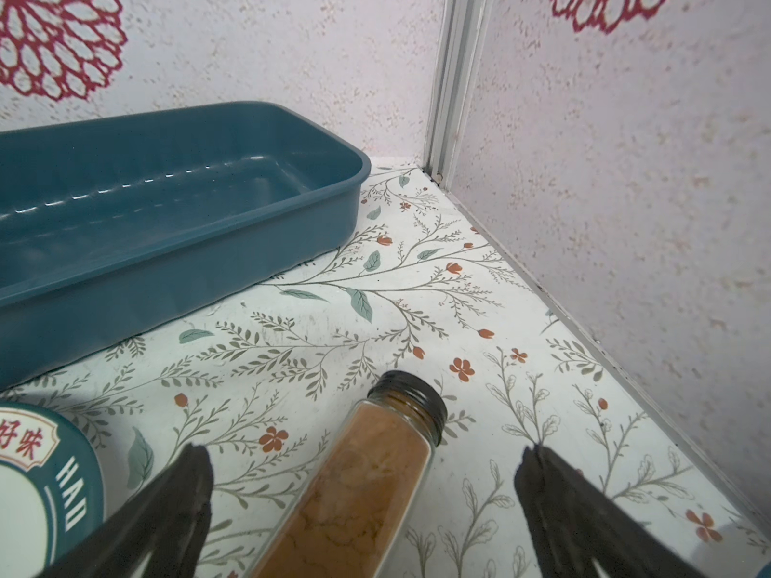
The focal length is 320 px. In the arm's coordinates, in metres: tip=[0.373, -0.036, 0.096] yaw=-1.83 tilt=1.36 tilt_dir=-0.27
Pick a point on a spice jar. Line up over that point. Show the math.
Spice jar: at (364, 496)
Spot straight below the gripper: (366, 520)
Gap right in the picture ≈ -0.001 m
Gap up in the picture ≈ 0.008 m
Picture right, in the arm's axes = (cos(yaw), sin(yaw)) = (cos(-1.83), sin(-1.83)) = (-0.256, -0.967)
Picture up, in the arm's axes = (-sin(yaw), cos(yaw)) = (0.967, -0.256)
Move = gap right · picture right + gap up · picture up = -0.001 · (-0.256, -0.967) + 0.008 · (0.967, -0.256) = (0.008, -0.001) m
Target = tip + move = (0.373, -0.036) + (0.008, -0.001) = (0.381, -0.037) m
Distance to move = √(0.008² + (-0.001)²) = 0.008 m
Lined up already (within 0.02 m)? 0.008 < 0.02, so yes
